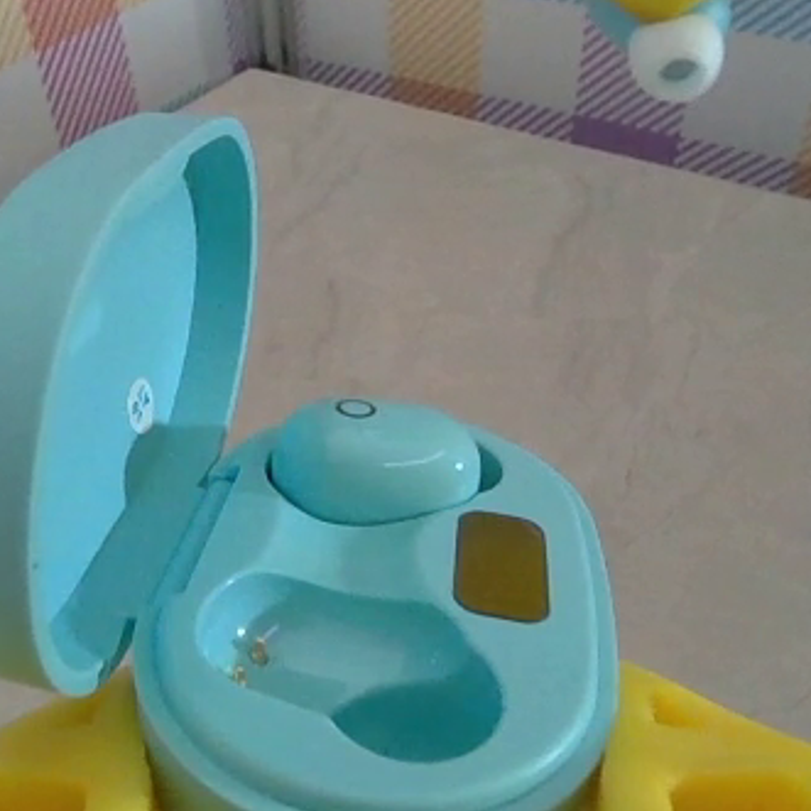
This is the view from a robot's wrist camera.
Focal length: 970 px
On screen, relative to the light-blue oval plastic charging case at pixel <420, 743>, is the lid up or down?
up

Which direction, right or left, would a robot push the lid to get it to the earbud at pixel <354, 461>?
right

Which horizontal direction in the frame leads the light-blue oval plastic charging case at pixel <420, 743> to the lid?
left

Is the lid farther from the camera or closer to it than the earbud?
closer

